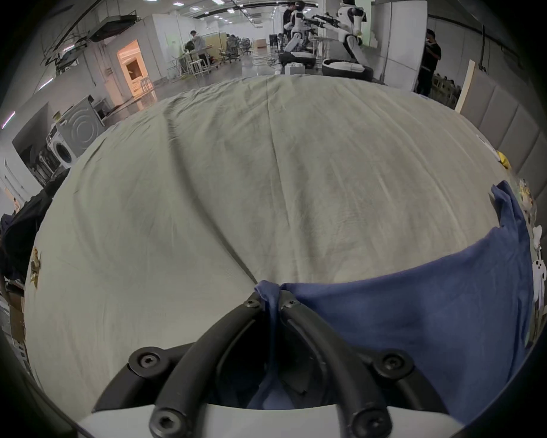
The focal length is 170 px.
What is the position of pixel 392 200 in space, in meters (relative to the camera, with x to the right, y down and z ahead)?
(0.122, -0.018, 0.145)

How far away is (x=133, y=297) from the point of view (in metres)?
0.107

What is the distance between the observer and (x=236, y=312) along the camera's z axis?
79 mm

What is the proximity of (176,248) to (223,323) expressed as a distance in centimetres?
9.0

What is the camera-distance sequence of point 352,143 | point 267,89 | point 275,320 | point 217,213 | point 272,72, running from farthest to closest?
point 272,72 > point 267,89 > point 352,143 > point 217,213 > point 275,320

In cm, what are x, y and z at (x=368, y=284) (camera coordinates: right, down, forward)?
(7.0, 4.8, 10.7)

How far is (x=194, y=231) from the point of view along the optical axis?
13.9 centimetres

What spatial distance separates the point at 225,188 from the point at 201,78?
15.165ft

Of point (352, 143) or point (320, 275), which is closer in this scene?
point (320, 275)

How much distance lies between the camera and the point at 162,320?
3.87 inches

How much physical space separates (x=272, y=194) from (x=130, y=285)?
0.163 m

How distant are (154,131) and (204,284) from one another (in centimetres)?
34.6

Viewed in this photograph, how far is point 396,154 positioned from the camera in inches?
7.32

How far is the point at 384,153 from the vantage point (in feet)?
0.612

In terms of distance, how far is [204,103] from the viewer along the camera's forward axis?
12.69 inches

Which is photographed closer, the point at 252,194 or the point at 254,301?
the point at 254,301

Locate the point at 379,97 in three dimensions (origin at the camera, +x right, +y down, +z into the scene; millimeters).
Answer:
(288, -326, 322)

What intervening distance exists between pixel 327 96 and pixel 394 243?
34.2 centimetres

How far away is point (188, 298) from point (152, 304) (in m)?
0.037

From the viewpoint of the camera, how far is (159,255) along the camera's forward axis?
0.420 feet

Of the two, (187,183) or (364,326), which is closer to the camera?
(364,326)

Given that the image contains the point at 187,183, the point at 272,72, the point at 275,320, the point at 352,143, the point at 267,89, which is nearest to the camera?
the point at 275,320

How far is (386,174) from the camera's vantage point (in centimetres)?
16.5
